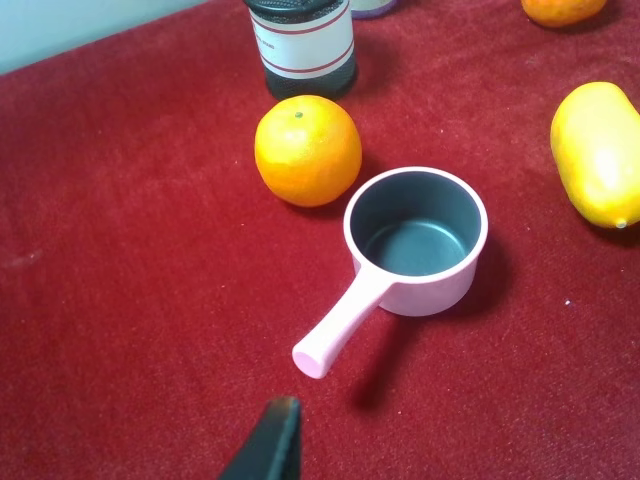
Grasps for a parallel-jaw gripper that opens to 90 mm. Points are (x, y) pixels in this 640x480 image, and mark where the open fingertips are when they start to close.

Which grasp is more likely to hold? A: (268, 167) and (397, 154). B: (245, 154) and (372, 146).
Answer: B

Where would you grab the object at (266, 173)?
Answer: [[243, 164], [374, 142]]

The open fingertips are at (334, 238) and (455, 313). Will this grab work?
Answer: Yes

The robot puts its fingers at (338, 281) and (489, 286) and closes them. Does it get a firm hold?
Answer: Yes

